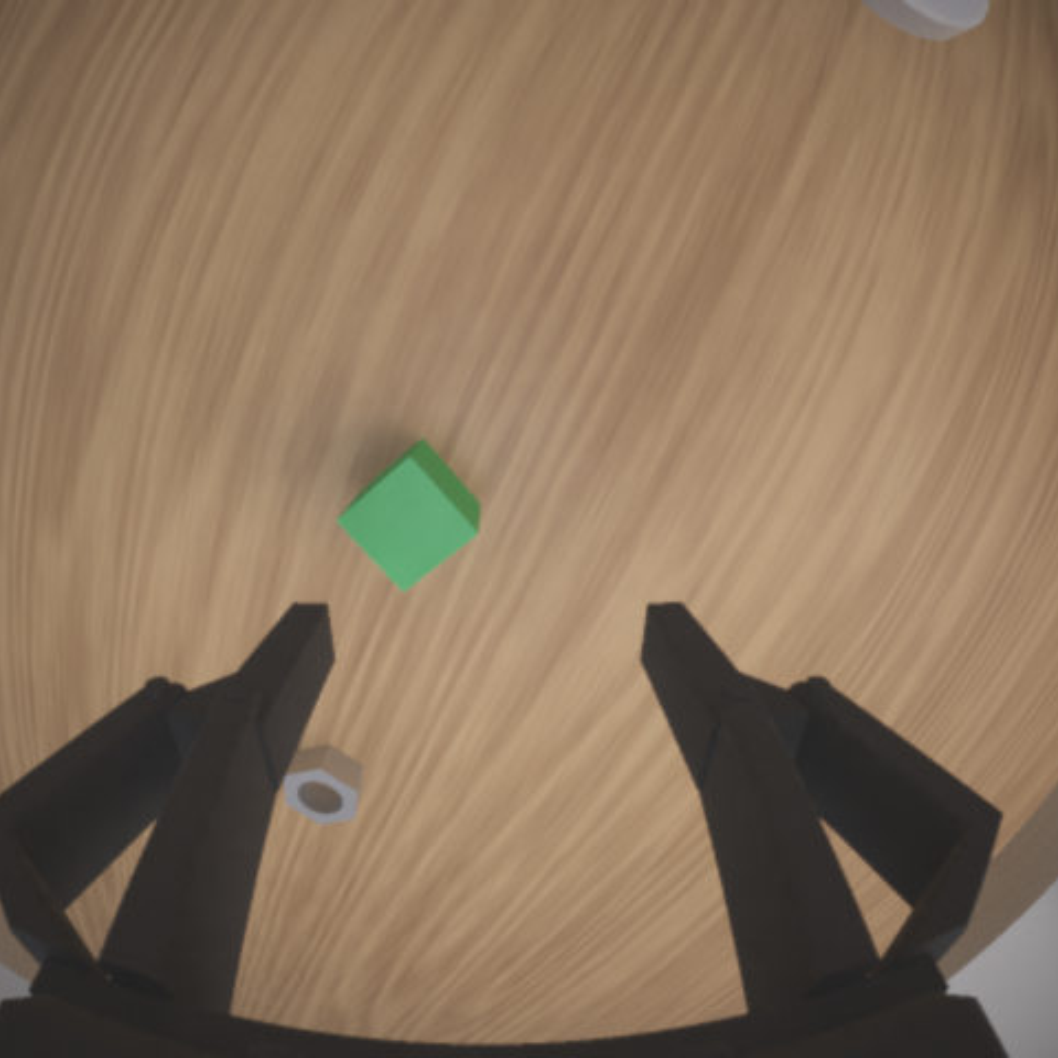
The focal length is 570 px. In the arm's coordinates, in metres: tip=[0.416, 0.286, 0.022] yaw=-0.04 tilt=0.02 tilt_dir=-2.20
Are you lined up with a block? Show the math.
Block: pixel (413, 516)
Where the gripper would land: (490, 519)
Offset right in the image ≈ -0.022 m
Offset up in the image ≈ 0.011 m
Image right, in the arm's axes = (cos(yaw), sin(yaw)) = (cos(-0.04), sin(-0.04)) = (0.999, -0.040)
Image up, in the arm's axes = (-sin(yaw), cos(yaw)) = (0.040, 0.999)
Move = offset right × image right + offset up × image up = -0.022 × (0.999, -0.040) + 0.011 × (0.040, 0.999) = (-0.022, 0.012) m
Goal = tip + move = (0.416, 0.286) + (-0.022, 0.012) = (0.394, 0.298) m
Length of the move = √((-0.022)² + 0.012²) = 0.025 m
Lined up (within 0.02 m)? 0.025 ≥ 0.02, so no
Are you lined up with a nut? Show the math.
Nut: pixel (320, 796)
Where the gripper would land: (490, 519)
Offset right in the image ≈ -0.077 m
Offset up in the image ≈ -0.130 m
Image right, in the arm's axes = (cos(yaw), sin(yaw)) = (cos(-0.04), sin(-0.04)) = (0.999, -0.040)
Image up, in the arm's axes = (-sin(yaw), cos(yaw)) = (0.040, 0.999)
Move = offset right × image right + offset up × image up = -0.077 × (0.999, -0.040) + (-0.130) × (0.040, 0.999) = (-0.082, -0.127) m
Goal = tip + move = (0.416, 0.286) + (-0.082, -0.127) = (0.334, 0.159) m
Length of the move = √((-0.082)² + (-0.127)²) = 0.151 m
Lined up (within 0.02 m)? 0.151 ≥ 0.02, so no
